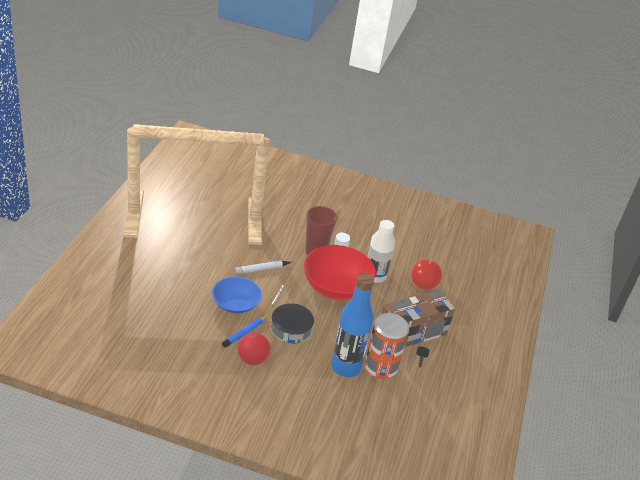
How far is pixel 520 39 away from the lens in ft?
16.211

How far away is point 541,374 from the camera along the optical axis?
296.7 cm

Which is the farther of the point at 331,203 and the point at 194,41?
the point at 194,41

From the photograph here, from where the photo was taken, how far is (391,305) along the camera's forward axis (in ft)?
5.732

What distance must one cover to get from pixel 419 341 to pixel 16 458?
130.6 centimetres

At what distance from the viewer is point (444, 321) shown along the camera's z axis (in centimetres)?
177.8

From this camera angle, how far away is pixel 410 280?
1.931 meters

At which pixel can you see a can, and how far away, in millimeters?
(292, 323), 1733 millimeters

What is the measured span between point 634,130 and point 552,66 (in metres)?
0.644

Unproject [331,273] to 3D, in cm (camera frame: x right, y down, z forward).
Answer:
(2.5, 7.2, 190.6)

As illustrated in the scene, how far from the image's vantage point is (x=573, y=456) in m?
2.717

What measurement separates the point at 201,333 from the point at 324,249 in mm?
338

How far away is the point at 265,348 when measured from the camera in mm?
1655

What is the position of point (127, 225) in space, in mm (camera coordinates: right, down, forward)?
(-421, -32, 1929)

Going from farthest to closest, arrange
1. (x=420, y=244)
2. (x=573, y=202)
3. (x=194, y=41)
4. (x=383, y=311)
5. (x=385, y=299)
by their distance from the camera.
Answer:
1. (x=194, y=41)
2. (x=573, y=202)
3. (x=420, y=244)
4. (x=385, y=299)
5. (x=383, y=311)

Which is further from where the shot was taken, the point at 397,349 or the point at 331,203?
the point at 331,203

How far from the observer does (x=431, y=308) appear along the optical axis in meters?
1.756

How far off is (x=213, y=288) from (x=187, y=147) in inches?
21.46
